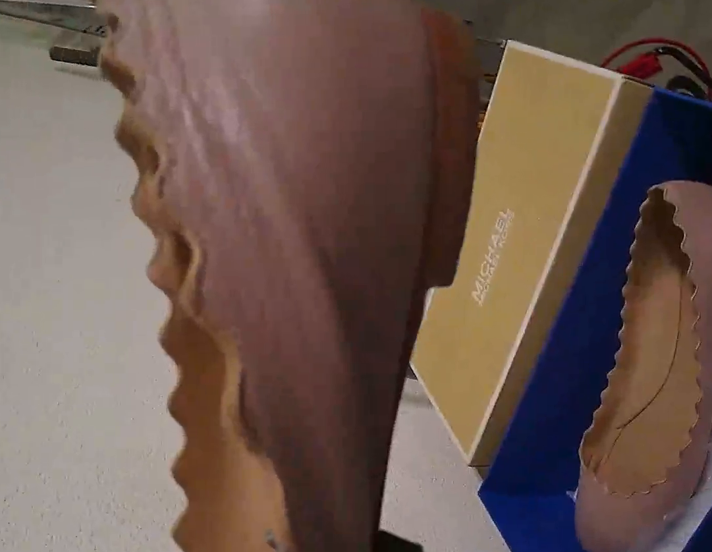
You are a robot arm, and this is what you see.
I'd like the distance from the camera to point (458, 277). Close to 520 millimeters.
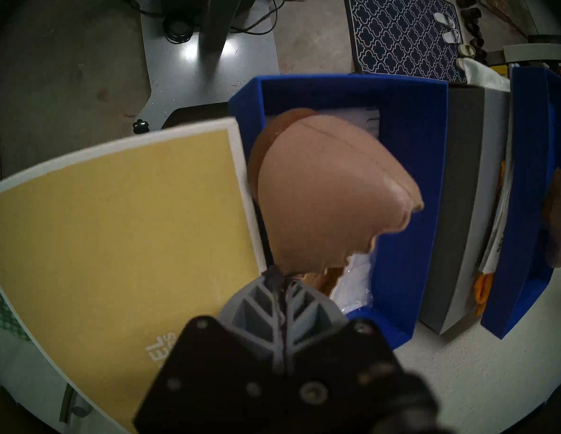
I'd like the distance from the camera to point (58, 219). Close to 82 millimeters.
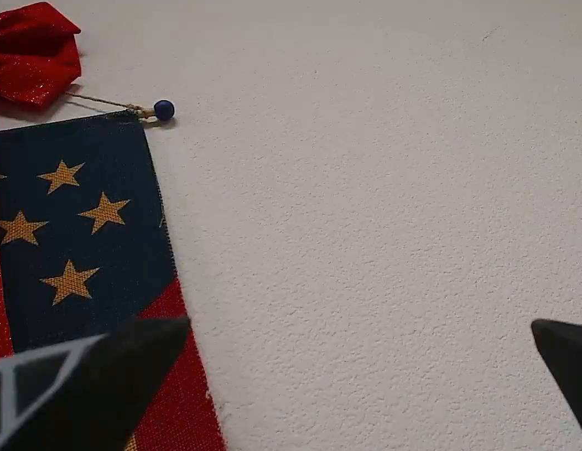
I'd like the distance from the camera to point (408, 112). Close to 540 millimeters.
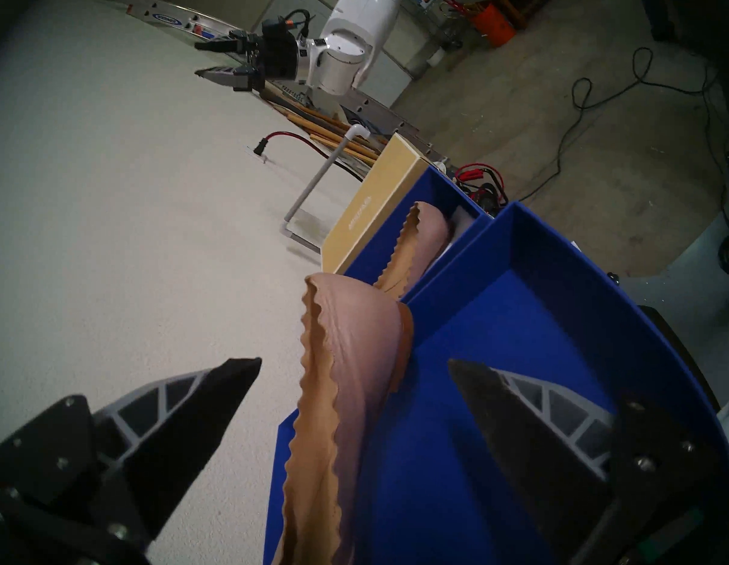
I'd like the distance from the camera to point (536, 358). Close to 154 millimeters.
